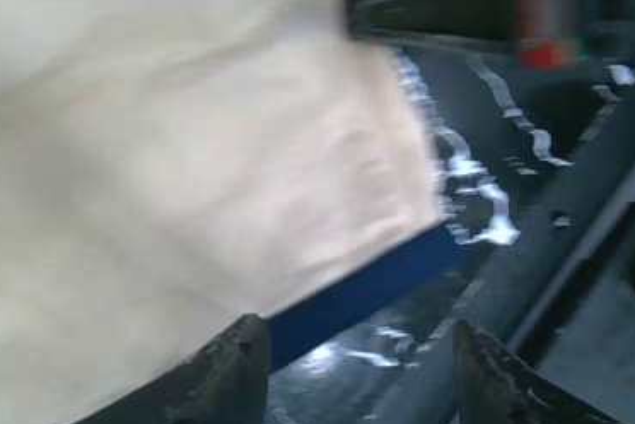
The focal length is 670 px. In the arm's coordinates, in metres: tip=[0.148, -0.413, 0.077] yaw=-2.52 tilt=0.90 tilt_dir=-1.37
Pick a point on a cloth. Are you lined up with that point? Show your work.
Cloth: at (115, 139)
Where the gripper would land if lowered vertically: (272, 299)
Error right in the image ~ -0.045 m
Error up in the image ~ 0.046 m
Image right, in the arm's axes = (cos(yaw), sin(yaw)) = (cos(-2.52), sin(-2.52)) = (-0.813, -0.582)
Image up, in the arm's axes = (-sin(yaw), cos(yaw)) = (0.582, -0.813)
Move = error right * image right + error up * image up = -0.045 * (-0.813, -0.582) + 0.046 * (0.582, -0.813) = (0.063, -0.011) m
Target = tip + move = (0.148, -0.413) + (0.063, -0.011) = (0.211, -0.424) m
Distance to move = sqrt(0.063**2 + (-0.011)**2) = 0.064 m
Lined up (within 0.02 m)? 0.064 >= 0.02, so no
